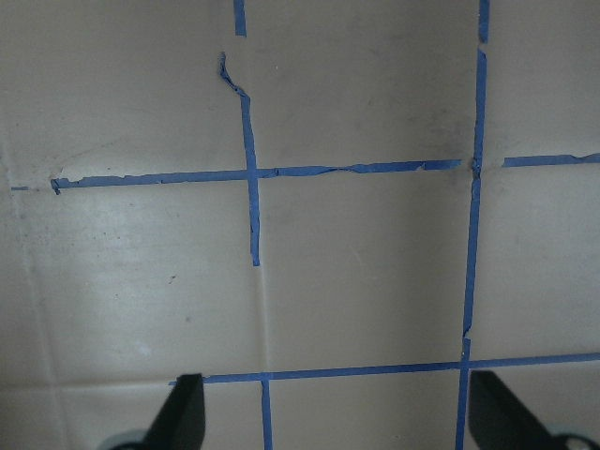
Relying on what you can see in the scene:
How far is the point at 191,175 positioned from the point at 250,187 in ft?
0.203

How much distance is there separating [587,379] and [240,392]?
16.57 inches

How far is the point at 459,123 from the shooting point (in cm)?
44.6

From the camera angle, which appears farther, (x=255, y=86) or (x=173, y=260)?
(x=173, y=260)

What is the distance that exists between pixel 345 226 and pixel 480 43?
0.744ft

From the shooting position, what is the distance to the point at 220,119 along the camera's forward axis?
1.435 feet

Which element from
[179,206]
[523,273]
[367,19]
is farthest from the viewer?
[523,273]

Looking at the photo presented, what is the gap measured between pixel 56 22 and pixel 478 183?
45.0cm

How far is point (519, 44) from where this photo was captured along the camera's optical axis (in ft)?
1.408

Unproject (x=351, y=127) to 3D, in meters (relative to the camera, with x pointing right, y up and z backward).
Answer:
(0.046, 0.096, -0.444)

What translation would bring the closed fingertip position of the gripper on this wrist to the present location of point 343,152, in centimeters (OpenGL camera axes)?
(2.8, 13.2, -29.0)

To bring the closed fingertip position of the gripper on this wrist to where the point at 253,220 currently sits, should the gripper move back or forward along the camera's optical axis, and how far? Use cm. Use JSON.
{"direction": "forward", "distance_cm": 30.4}

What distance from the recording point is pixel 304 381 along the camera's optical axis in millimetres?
512

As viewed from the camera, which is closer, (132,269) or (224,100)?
(224,100)

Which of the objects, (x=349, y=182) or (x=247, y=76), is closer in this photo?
(x=247, y=76)

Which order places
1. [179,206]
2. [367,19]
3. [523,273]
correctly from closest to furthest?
[367,19] → [179,206] → [523,273]

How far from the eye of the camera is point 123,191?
0.452 metres

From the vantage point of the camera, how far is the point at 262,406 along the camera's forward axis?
0.518 m

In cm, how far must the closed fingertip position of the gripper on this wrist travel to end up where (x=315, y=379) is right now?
37.4

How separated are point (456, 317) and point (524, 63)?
281mm

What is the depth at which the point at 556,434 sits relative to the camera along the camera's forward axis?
1.781 ft

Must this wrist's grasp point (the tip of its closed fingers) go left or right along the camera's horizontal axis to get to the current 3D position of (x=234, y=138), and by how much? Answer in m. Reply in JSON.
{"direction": "left", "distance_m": 0.083}

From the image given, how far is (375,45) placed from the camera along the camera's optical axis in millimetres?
425

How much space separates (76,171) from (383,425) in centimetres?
45.6

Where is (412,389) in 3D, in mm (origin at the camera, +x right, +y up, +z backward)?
(129, -201, -519)

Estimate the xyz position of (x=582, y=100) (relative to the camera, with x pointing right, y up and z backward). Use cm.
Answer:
(28.5, 12.5, -44.4)

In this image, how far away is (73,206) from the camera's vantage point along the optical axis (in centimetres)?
45.3
